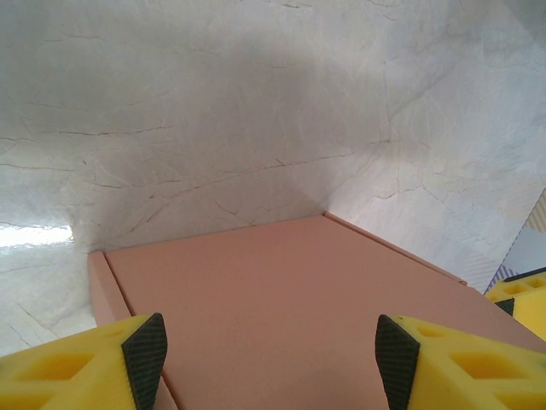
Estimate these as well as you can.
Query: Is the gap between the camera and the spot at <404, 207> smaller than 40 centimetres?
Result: yep
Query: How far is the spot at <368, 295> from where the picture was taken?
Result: 15.2 centimetres
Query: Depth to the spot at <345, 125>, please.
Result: 21.1 centimetres
